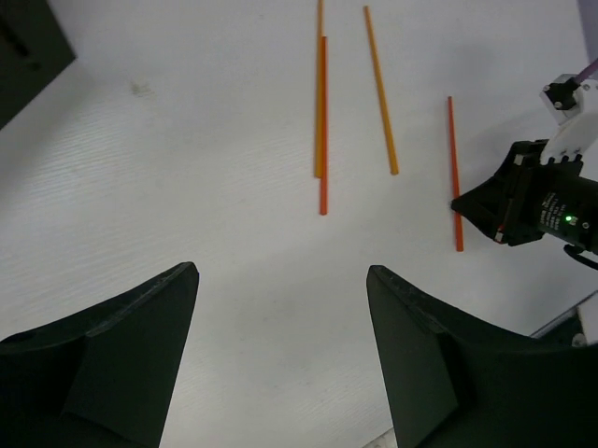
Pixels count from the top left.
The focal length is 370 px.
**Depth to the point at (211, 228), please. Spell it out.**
thirty-five centimetres

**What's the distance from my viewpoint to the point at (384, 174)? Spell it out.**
forty-one centimetres

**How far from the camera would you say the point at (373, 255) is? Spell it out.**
forty-one centimetres

